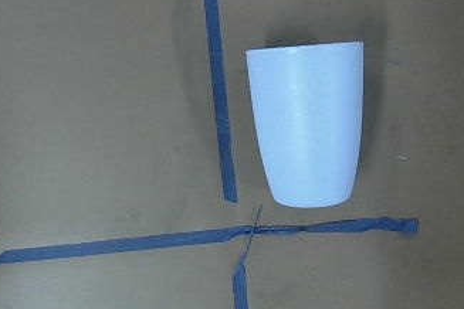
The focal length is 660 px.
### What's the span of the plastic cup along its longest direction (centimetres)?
10.7

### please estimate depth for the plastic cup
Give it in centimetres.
41.8

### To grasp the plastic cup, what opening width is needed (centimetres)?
6.8

